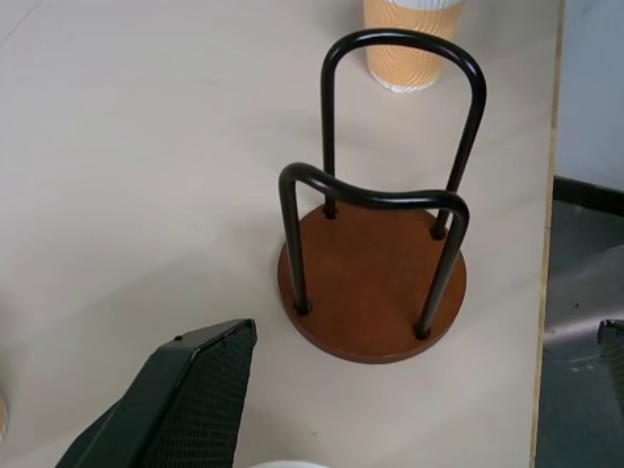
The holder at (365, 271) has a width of 0.065 metres.
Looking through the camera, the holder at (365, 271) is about 0.290 metres away.
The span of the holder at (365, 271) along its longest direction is 0.154 metres.
